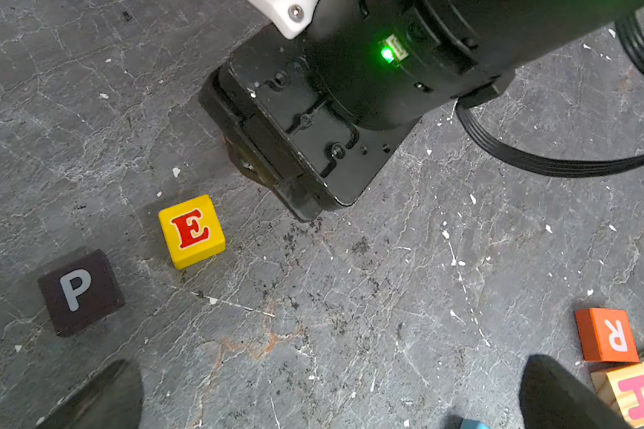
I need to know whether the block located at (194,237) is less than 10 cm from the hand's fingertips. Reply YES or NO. NO
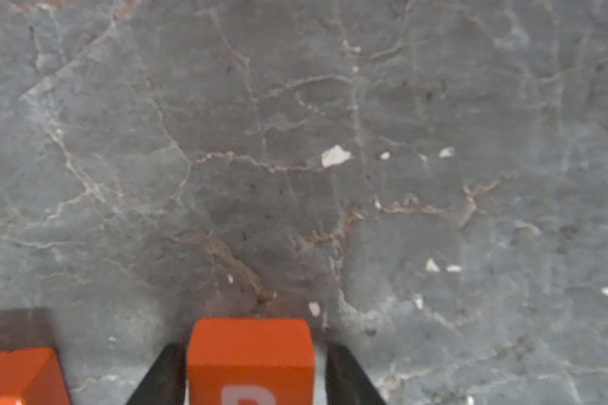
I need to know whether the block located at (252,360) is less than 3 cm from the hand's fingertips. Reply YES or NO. YES
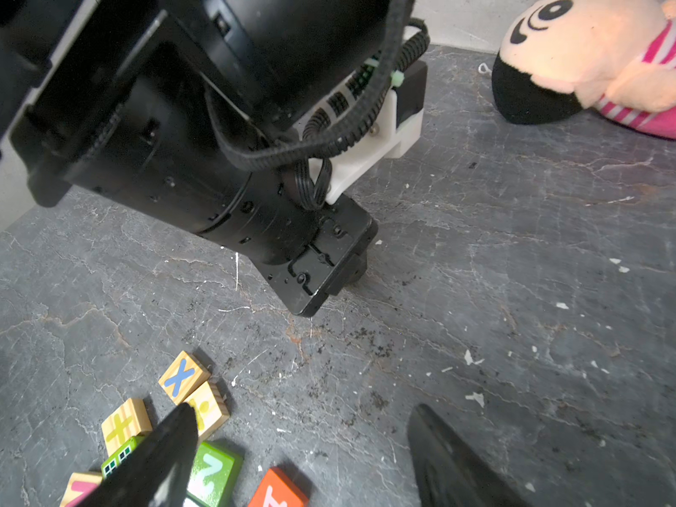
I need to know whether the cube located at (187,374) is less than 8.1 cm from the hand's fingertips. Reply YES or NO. NO
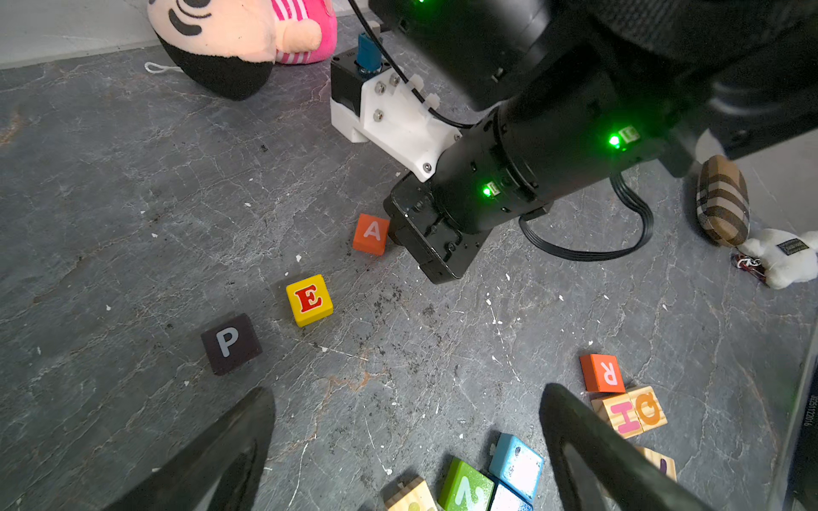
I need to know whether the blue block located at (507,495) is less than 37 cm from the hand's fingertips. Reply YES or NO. YES
